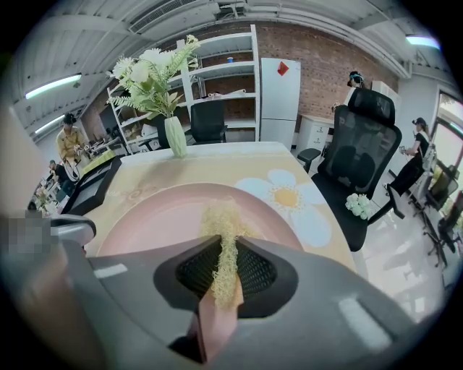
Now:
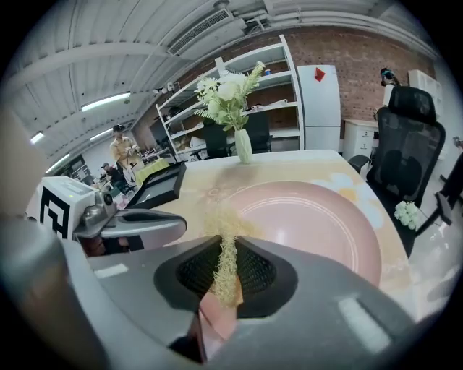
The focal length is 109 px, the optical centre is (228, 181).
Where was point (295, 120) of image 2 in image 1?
[253, 111]
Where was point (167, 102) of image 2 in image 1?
[119, 85]
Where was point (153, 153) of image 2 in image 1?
[102, 144]
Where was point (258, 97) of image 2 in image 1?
[217, 85]
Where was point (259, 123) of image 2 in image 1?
[214, 112]
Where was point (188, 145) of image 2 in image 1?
[139, 134]
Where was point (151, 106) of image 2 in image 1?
[103, 90]
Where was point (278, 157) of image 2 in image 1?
[217, 149]
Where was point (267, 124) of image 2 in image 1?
[222, 114]
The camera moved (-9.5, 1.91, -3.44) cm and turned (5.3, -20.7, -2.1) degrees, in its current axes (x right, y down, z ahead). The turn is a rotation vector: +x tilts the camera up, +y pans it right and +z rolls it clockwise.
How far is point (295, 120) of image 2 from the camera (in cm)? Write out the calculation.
In image 1: (253, 111)
Lens distortion: too large to triangulate
Depth ~ 160.8 cm
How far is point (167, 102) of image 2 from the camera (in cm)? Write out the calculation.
In image 1: (119, 85)
Lens distortion: too large to triangulate
Depth ~ 198.2 cm
